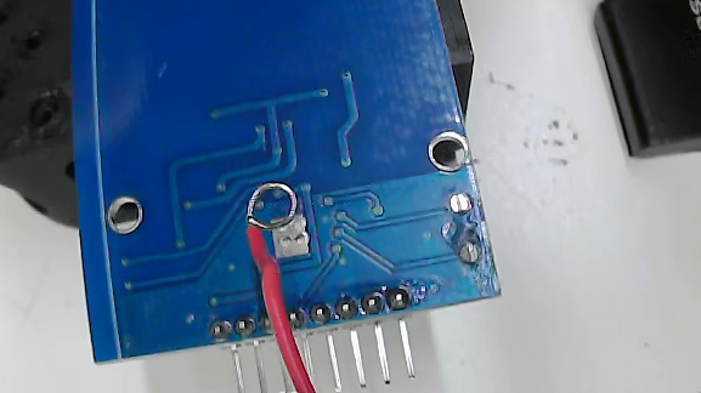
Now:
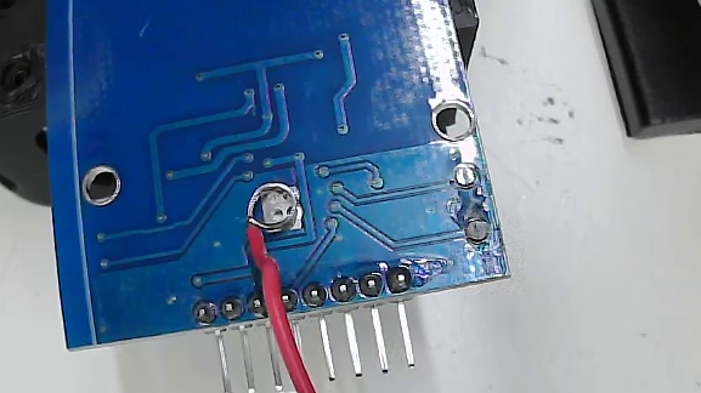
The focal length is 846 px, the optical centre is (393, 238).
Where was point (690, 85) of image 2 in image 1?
[689, 106]
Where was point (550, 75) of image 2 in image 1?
[555, 99]
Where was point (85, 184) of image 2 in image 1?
[110, 214]
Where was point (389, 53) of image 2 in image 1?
[388, 91]
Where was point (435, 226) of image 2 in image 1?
[431, 250]
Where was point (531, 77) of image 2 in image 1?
[536, 101]
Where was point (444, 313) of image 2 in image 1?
[453, 328]
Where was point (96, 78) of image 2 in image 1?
[119, 115]
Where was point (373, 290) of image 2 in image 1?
[374, 308]
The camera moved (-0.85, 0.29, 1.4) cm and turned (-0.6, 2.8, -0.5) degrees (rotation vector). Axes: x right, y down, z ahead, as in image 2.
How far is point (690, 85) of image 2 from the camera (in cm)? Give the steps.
In image 1: (689, 106)
Lens distortion: too large to triangulate
Estimated depth ≈ 23.2 cm
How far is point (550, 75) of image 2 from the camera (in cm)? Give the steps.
In image 1: (555, 99)
Lens distortion: small
Corrected for the turn = (555, 99) rotated by (0.6, -2.8, 0.5) degrees = (514, 92)
Shift in x = 514 − 550 = -36 px
Pixels from centre = 514 − 393 = 121 px
Depth = (focal length × move right − pixels from centre × move ahead) ÷ shift = (846 × (-0.85) − 121 × 1.4) ÷ (-36) = (-719.1 − 169.4) ÷ (-36) = -888.5 ÷ (-36) = 24.7 cm
